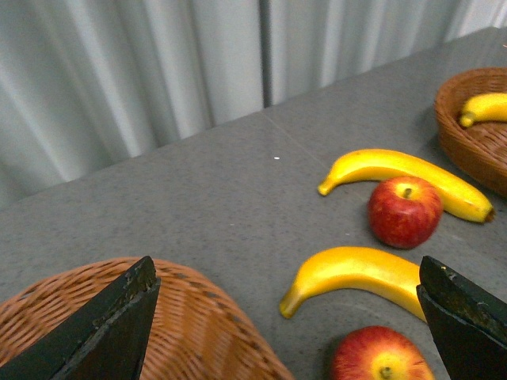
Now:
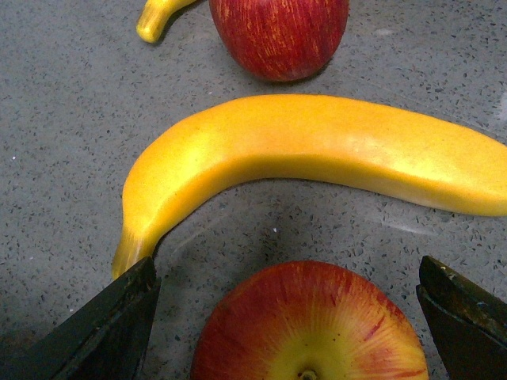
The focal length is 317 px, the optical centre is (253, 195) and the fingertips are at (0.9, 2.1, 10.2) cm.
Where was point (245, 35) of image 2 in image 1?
[384, 221]
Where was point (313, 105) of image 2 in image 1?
[408, 266]
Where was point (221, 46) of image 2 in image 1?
[362, 213]
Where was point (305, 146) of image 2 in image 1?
[399, 283]
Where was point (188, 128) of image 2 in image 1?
[344, 252]
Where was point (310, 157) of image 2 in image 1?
[400, 290]
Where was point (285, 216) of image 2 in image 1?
[374, 315]
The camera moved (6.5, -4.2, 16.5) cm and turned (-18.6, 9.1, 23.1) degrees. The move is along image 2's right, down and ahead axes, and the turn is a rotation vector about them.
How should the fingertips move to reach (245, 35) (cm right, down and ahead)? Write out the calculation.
Match in image 1: (384, 221)
Lens distortion: small
Corrected for the turn = (384, 221) rotated by (18.6, -9.1, -23.1) degrees = (313, 76)
Disparity in x = 313 − 245 = 68 px
Pixels from centre = 313 − 253 = 60 px
Depth = (focal length × move right − pixels from centre × move ahead) / disparity = (317 × 6.5 − 60 × 16.5) / 68 = (2060.5 − 990) / 68 = 1070.5 / 68 = 15.7 cm
Right of the camera = (x − centre x) × depth / focal length = (245 − 253) × 15.7 / 317 = -0.4 cm
Down from the camera = (y − centre y) × depth / focal length = (35 − 195) × 15.7 / 317 = -7.9 cm
Offset = (right, down, depth) − fingertips = (-0.4, -7.9, 15.7) − (0.9, 2.1, 10.2) = (-1.3, -10.0, 5.5) cm
Would the fingertips close on that exact spot? no
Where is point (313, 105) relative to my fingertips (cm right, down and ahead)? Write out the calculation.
Match in image 1: (408, 266)
Lens distortion: small, but the parallax is too slight for a reliable depth
Depth ≈ 14.2 cm
Right of the camera = (x − centre x) × depth / focal length = (313 − 253) × 14.2 / 317 = 2.7 cm
Down from the camera = (y − centre y) × depth / focal length = (105 − 195) × 14.2 / 317 = -4.0 cm
Offset = (right, down, depth) − fingertips = (2.7, -4.0, 14.2) − (0.9, 2.1, 10.2) = (1.8, -6.1, 4.0) cm
Would the fingertips close on that exact spot? no
